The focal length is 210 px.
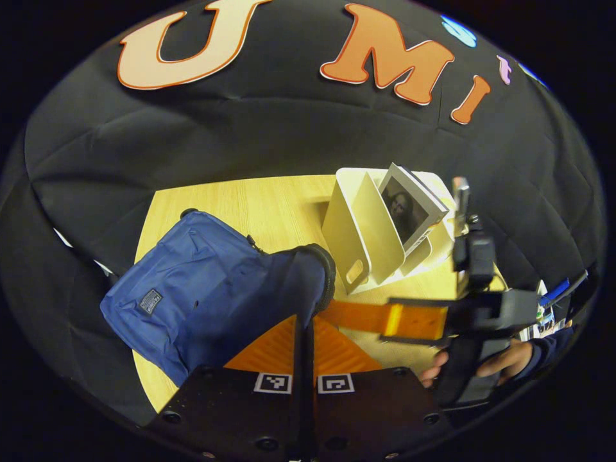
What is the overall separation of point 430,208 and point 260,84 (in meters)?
0.442

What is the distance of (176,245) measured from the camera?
0.318 meters

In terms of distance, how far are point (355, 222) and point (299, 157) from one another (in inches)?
12.70

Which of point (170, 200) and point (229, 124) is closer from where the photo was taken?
point (229, 124)

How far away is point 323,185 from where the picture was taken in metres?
0.666

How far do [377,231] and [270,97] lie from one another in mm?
422

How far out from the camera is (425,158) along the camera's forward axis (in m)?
0.668

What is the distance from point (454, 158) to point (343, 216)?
0.722 m

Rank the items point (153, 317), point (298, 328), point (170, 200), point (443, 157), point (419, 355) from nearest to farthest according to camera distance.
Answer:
1. point (298, 328)
2. point (153, 317)
3. point (419, 355)
4. point (170, 200)
5. point (443, 157)

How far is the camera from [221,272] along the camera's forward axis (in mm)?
319

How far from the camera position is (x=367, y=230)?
19.07 inches

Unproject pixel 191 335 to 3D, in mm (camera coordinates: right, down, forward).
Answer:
(-178, 184, 241)

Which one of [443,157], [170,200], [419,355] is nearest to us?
[419,355]

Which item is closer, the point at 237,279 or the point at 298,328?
the point at 298,328

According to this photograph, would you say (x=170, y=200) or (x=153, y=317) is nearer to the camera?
(x=153, y=317)

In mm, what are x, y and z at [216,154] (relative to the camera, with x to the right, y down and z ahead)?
(-243, -236, 479)

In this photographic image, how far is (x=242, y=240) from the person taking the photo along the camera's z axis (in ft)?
1.186

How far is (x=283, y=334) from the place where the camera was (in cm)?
10.7

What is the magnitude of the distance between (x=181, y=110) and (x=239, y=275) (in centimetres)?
42.4

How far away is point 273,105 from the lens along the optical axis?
1.262 ft

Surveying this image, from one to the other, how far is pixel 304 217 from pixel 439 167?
26.70 inches

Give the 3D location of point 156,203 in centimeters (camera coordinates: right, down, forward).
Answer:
(-45.9, -10.1, 49.9)

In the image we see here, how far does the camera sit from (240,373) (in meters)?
0.062
